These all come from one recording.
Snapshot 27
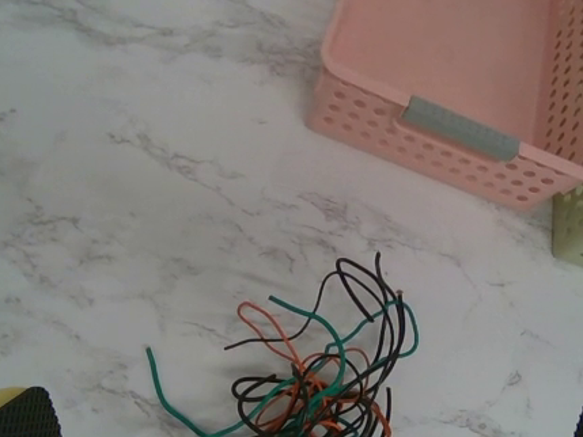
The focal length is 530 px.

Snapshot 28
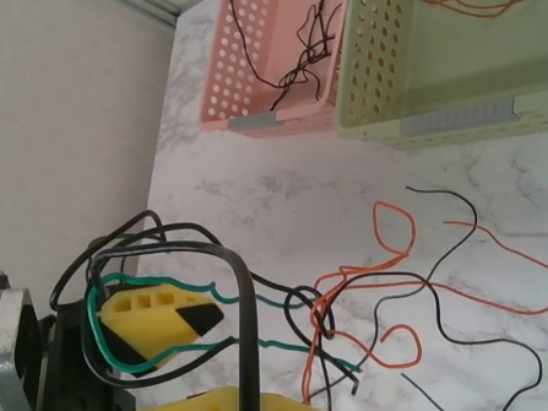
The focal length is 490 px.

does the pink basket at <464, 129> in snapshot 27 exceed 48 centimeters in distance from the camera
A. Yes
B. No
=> B
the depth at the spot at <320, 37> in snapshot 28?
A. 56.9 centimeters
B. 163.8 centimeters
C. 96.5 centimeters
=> A
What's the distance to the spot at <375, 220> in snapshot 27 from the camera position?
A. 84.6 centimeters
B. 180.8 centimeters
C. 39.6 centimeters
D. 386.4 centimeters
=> C
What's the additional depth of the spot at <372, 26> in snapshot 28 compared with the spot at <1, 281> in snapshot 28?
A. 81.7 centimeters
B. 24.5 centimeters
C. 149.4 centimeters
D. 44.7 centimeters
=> B
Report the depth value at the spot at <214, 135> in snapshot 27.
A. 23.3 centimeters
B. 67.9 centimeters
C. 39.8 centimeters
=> C
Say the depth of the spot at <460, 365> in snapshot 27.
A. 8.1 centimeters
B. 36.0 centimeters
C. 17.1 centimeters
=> B
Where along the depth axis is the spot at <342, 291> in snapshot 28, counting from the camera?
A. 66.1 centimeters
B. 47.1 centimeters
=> B
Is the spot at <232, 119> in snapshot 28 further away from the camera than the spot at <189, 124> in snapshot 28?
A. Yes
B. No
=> B
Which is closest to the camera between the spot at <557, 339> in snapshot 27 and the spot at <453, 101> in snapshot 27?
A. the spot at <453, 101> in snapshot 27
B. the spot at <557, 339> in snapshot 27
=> B
